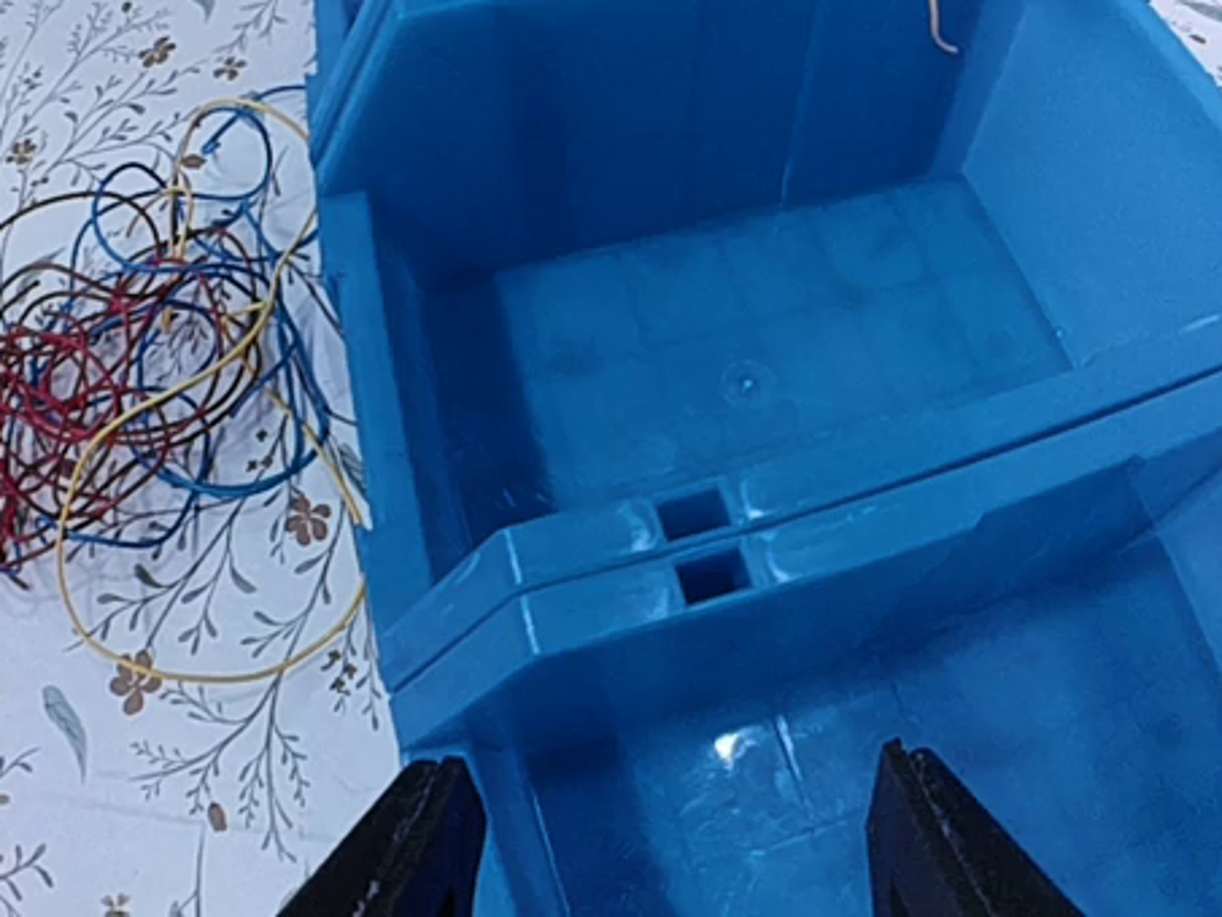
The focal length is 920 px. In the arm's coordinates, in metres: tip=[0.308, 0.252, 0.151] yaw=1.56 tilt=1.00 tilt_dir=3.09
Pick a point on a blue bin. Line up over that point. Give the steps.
Blue bin: pixel (697, 254)
Where the gripper would land: (641, 824)
Error right in the picture ≈ 0.021 m
Error up in the picture ≈ 0.178 m
Picture right, in the arm's axes = (cos(yaw), sin(yaw)) = (cos(1.56), sin(1.56)) = (0.011, 1.000)
Picture up, in the arm's axes = (-sin(yaw), cos(yaw)) = (-1.000, 0.011)
Move = error right * picture right + error up * picture up = 0.021 * (0.011, 1.000) + 0.178 * (-1.000, 0.011) = (-0.178, 0.023) m
Target = tip + move = (0.308, 0.252) + (-0.178, 0.023) = (0.130, 0.275) m
Distance to move = sqrt((-0.178)^2 + 0.023^2) = 0.179 m
Already lined up (within 0.02 m)? 0.179 >= 0.02, so no
